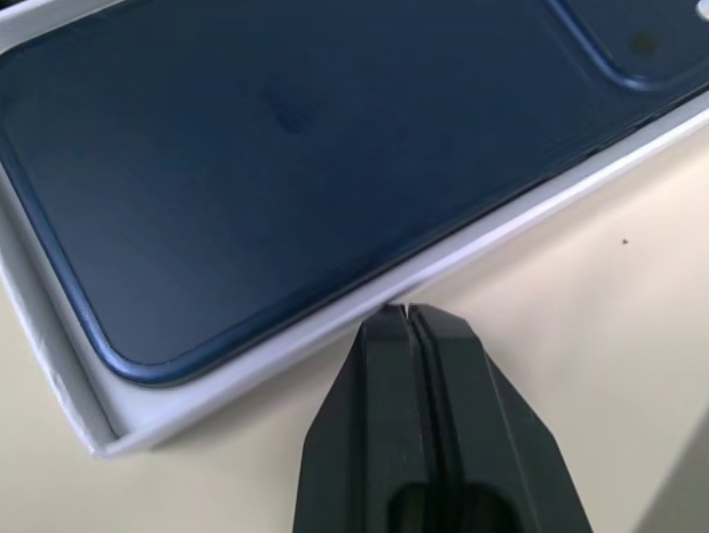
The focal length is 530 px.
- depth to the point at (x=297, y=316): 9.4 cm
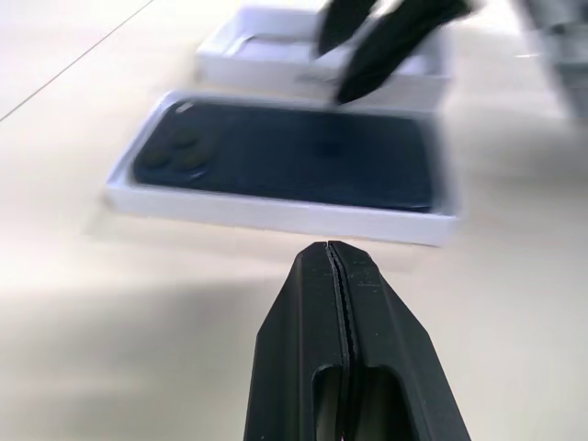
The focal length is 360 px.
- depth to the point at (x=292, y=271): 7.9 cm
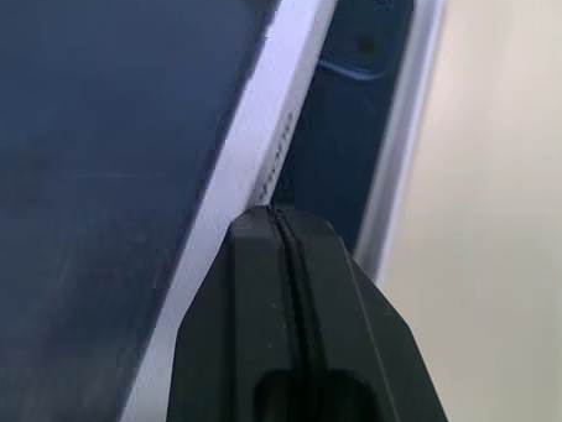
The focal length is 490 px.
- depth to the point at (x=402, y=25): 16.8 cm
